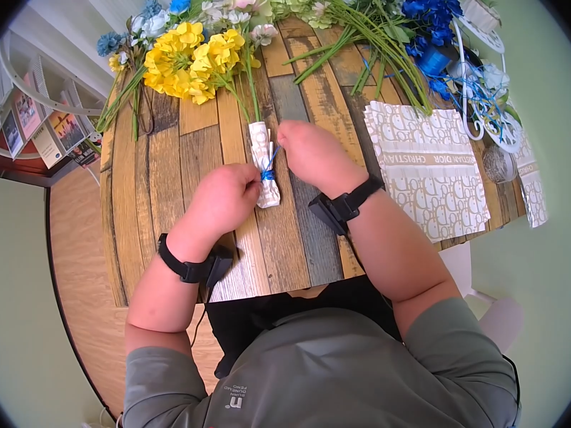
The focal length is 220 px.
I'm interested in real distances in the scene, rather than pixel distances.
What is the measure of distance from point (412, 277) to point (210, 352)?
3.953ft

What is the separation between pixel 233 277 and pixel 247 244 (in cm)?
6.3

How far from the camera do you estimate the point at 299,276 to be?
356 millimetres

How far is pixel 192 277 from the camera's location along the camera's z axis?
11.07 inches

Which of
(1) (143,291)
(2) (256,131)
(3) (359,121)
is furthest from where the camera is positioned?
(3) (359,121)

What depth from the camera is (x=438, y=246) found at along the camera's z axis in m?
0.352

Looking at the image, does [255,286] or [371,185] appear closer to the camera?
[371,185]

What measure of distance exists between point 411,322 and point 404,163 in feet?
0.897

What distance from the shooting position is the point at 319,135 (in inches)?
11.69

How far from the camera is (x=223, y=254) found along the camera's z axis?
0.327 metres

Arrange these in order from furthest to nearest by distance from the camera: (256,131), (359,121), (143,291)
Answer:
(359,121) → (256,131) → (143,291)

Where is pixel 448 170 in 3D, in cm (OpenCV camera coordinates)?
(33.4, -9.3, 35.2)

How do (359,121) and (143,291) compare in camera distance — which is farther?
(359,121)

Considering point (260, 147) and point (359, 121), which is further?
point (359, 121)

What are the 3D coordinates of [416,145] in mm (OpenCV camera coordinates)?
(256, -136, 363)

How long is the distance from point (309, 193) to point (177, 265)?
0.237 m

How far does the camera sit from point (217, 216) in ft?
0.898

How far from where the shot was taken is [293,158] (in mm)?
302

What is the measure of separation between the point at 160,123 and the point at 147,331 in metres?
0.408

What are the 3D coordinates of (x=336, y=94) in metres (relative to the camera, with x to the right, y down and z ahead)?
(0.102, -0.240, 0.385)

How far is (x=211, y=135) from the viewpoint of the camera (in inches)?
15.19

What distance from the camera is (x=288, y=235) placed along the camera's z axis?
364mm

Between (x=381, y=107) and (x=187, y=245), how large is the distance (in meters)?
0.417
